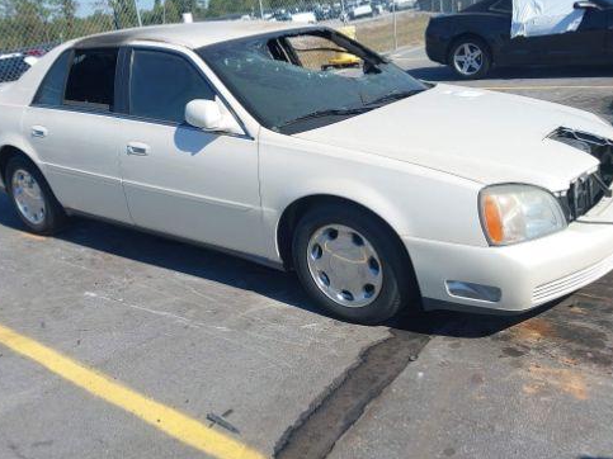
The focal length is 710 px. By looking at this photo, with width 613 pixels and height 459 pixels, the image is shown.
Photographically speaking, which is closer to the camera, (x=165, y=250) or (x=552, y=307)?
(x=552, y=307)

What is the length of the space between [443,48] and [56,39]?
6635mm

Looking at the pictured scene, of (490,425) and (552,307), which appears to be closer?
(490,425)

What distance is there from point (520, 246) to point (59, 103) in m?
3.51

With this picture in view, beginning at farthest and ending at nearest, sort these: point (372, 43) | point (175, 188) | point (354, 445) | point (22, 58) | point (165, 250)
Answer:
1. point (372, 43)
2. point (22, 58)
3. point (165, 250)
4. point (175, 188)
5. point (354, 445)

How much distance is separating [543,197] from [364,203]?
32.4 inches

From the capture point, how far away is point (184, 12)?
47.3 ft

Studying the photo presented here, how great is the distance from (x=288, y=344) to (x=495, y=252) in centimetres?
116

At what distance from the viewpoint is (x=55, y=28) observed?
12388 millimetres

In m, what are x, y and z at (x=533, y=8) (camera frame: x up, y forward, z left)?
(3.24, 10.35, -3.32)

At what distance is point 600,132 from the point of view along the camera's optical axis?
4.05 meters

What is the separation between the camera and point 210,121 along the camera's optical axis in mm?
3877

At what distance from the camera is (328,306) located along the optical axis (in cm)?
384

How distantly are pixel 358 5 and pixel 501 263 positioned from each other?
16.9 metres

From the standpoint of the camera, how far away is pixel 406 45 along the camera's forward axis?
18228mm

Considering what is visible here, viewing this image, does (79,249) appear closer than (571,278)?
No

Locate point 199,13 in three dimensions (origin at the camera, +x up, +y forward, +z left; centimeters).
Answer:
(461, 1507, 227)

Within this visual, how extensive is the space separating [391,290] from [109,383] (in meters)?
1.45

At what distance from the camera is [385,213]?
339 cm

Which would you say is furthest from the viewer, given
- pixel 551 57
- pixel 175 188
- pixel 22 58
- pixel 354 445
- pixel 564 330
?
pixel 22 58

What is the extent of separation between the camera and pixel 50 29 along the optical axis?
12.3 m

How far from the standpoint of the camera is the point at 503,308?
3246 millimetres

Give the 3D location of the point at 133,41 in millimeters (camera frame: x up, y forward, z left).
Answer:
(1237, 4648, 1133)
